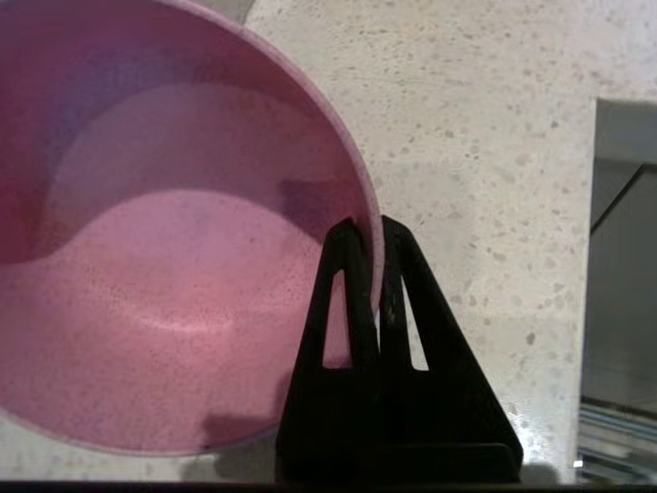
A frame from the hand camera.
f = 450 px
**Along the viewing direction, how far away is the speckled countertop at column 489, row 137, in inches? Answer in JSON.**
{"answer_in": 7.4}

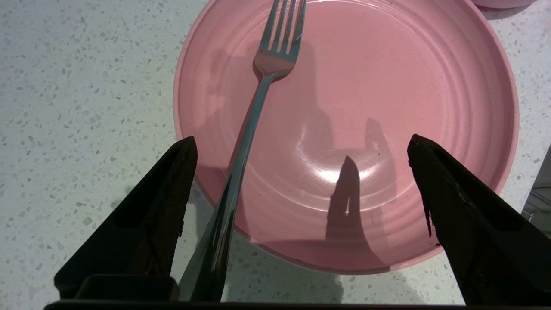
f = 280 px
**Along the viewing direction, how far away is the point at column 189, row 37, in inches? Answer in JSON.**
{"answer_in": 6.4}

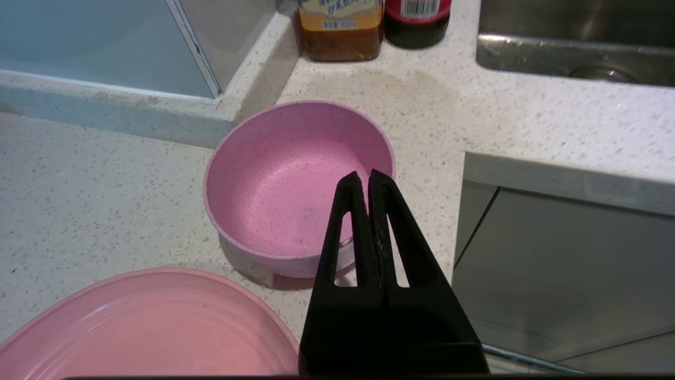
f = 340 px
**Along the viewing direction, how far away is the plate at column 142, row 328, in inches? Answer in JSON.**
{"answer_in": 8.7}

